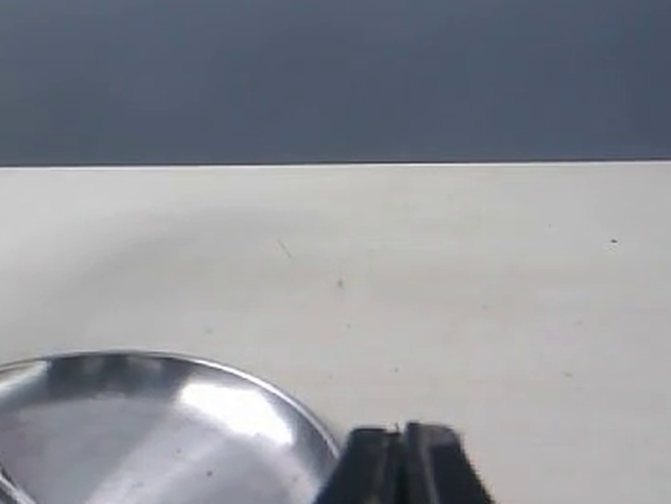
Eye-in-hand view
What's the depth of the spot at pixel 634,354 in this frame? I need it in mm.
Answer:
Roughly 463mm.
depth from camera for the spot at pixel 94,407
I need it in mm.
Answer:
Roughly 453mm.
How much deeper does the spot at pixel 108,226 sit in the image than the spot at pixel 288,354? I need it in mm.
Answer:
Roughly 148mm.
